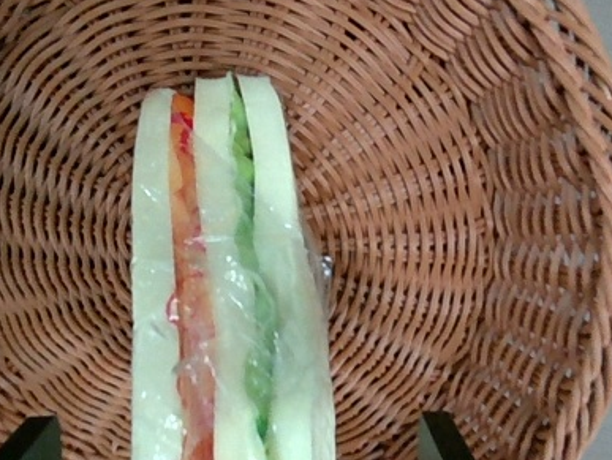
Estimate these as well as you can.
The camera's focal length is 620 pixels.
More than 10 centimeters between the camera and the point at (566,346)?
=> Yes.
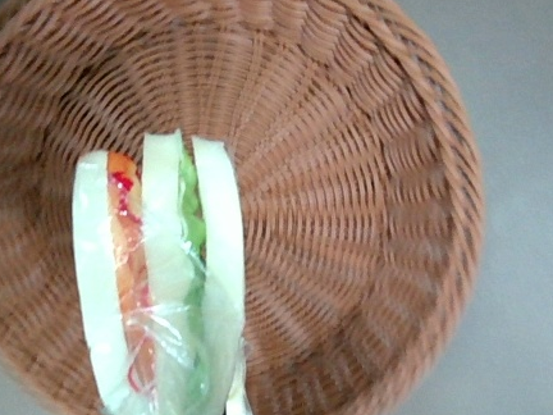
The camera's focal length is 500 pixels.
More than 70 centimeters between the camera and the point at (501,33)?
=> No.
